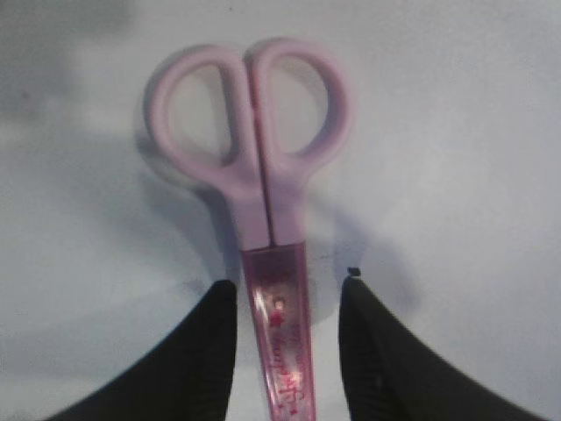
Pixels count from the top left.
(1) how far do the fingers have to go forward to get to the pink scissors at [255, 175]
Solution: About 0.4 inches, forward only.
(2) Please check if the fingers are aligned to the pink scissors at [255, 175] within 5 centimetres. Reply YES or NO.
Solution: YES
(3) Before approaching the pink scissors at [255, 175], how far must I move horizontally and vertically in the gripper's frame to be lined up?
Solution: The gripper should go 0.4 inches left and 1.4 inches up.
